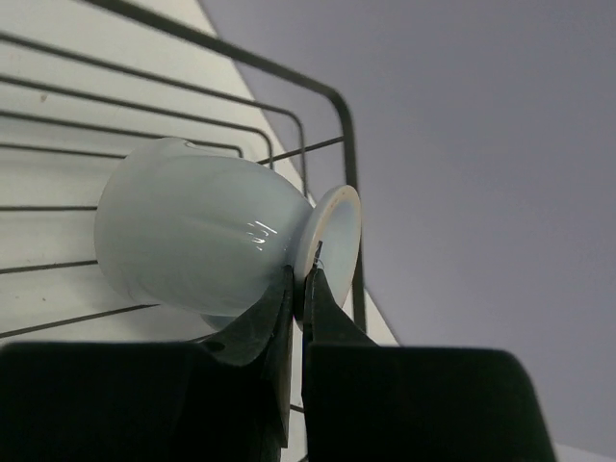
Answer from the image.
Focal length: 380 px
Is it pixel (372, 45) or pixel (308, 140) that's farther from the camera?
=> The farther one is pixel (308, 140).
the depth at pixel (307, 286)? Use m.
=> Approximately 0.119 meters.
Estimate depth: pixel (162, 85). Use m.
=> 0.268 meters from the camera.
